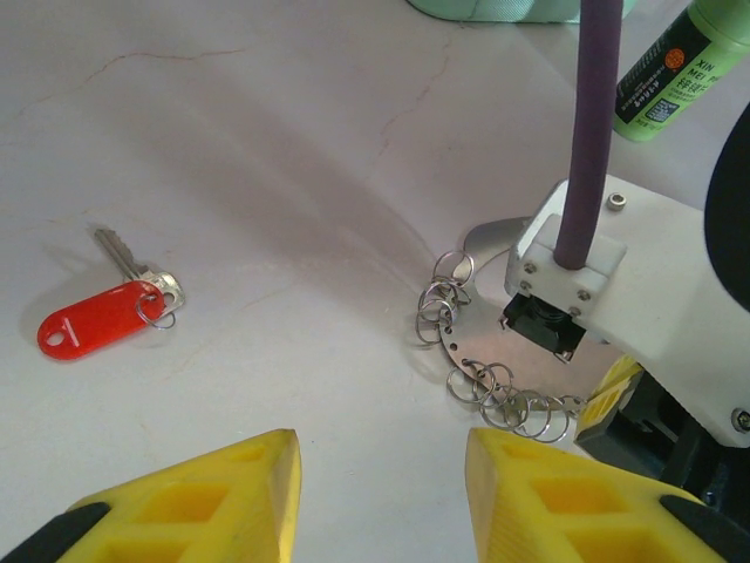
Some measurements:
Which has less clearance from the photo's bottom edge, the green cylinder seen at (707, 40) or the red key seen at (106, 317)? The red key
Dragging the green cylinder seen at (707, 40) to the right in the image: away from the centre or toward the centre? Away from the centre
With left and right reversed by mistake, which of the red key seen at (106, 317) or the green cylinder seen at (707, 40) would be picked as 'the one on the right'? The red key
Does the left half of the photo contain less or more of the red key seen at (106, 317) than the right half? More
